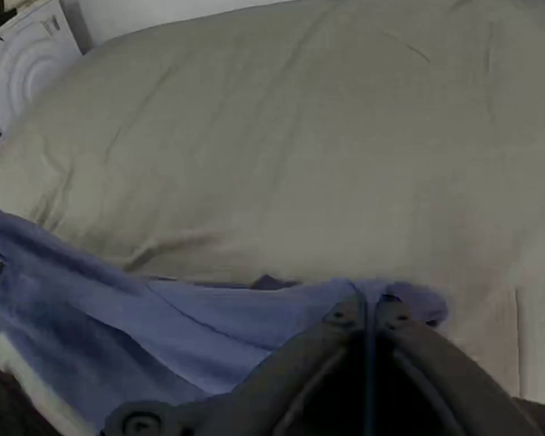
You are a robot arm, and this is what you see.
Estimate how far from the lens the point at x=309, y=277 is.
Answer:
Depth: 29.3 cm.
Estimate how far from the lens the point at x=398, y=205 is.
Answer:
Depth: 30.3 cm.
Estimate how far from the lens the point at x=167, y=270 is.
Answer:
Depth: 34.8 cm.
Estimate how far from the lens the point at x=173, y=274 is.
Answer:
Depth: 34.4 cm.
